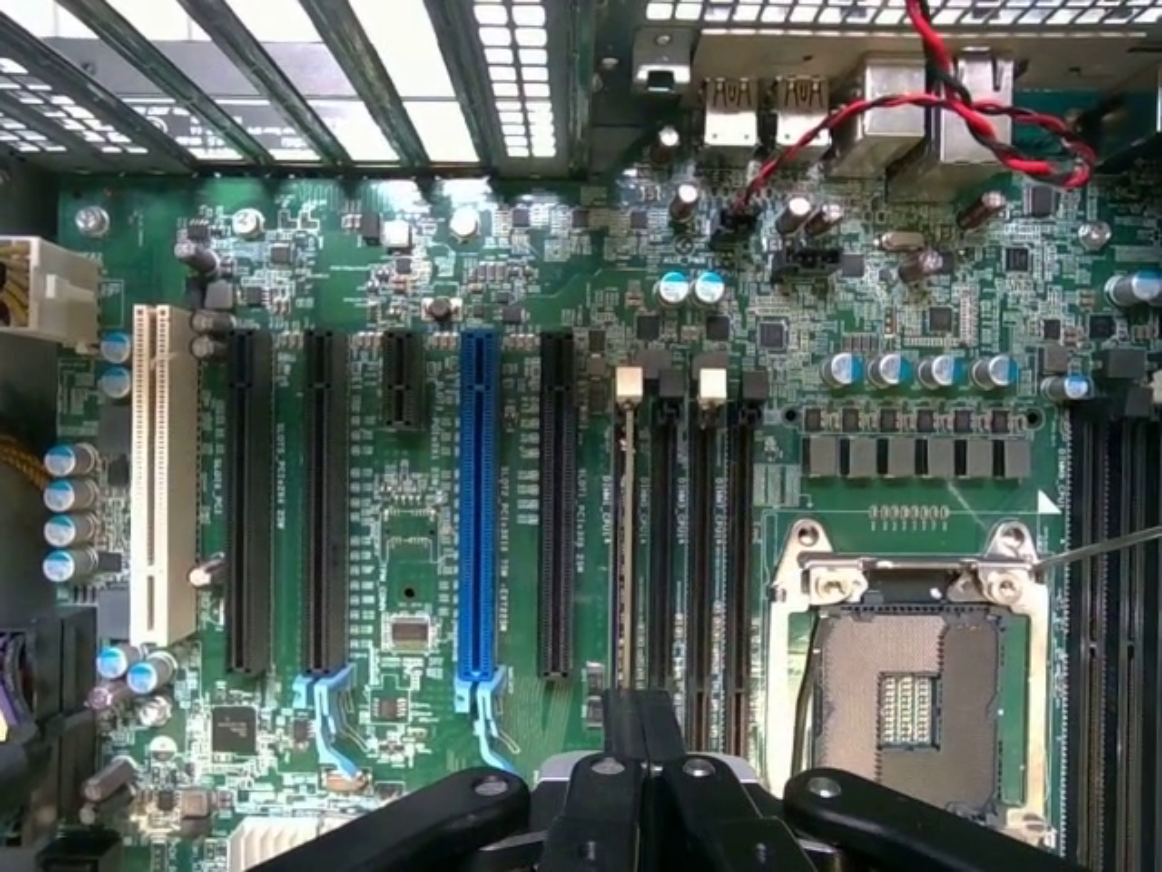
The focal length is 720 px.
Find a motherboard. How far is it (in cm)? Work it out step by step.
Position in the image: (429, 464)
Edge pixels: (52, 526), (1077, 499)
Apparent size = sqrt((1077 - 52)**2 + (526 - 499)**2) = 1025 px
Physical size ~ 27.3 cm
Distance = focal length * physical size / apparent size = 720 * 27.3 / 1025 = 19.2 cm
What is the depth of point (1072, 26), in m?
0.15
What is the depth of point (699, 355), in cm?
18.8
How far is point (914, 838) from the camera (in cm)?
9.5
